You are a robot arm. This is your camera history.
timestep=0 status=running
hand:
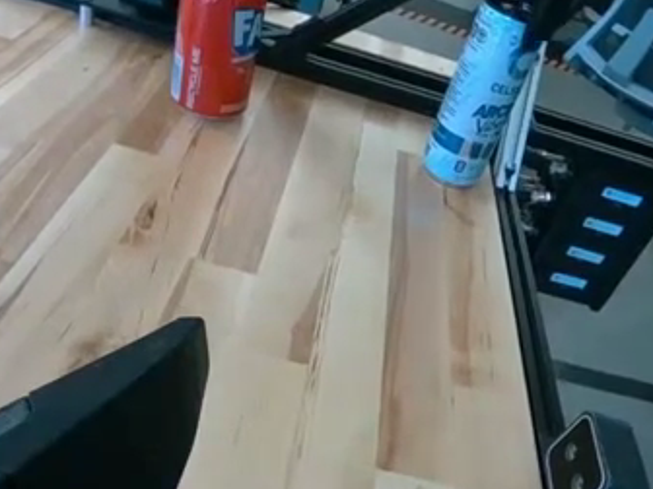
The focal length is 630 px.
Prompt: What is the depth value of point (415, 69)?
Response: 71.1 centimetres

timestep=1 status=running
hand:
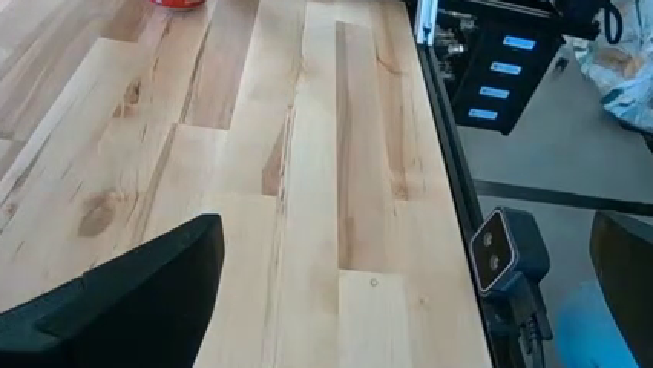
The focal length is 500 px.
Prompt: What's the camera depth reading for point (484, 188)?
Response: 176.1 centimetres

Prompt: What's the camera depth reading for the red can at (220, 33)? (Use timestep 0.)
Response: 49.9 centimetres

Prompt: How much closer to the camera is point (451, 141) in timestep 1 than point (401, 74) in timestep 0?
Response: 24.5 centimetres

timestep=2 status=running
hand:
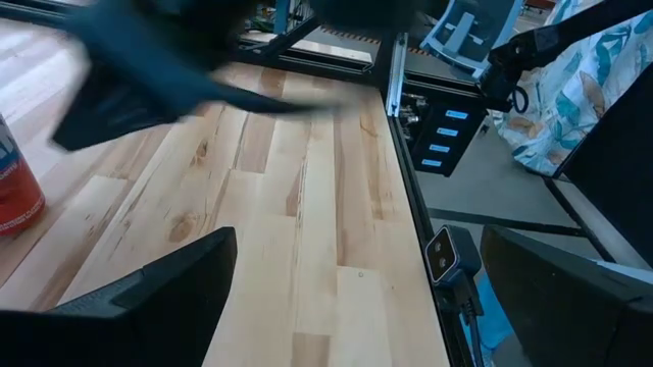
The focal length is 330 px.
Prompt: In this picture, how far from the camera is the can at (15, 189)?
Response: 27.0 centimetres

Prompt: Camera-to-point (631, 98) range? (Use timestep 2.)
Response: 183.2 centimetres

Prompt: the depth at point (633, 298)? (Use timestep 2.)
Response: 6.1 centimetres

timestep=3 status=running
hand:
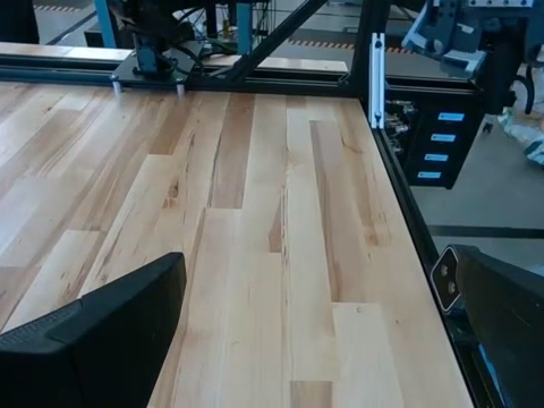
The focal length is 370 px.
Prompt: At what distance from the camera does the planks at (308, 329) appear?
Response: 30.4 centimetres

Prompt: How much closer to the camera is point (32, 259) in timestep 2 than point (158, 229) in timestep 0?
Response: 15.6 centimetres

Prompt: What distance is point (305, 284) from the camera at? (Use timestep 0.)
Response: 42.2 centimetres

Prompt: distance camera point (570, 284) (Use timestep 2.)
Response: 7.1 centimetres

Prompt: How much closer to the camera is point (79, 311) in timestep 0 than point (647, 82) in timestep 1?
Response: 172.9 centimetres

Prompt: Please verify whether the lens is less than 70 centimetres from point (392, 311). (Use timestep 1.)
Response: yes

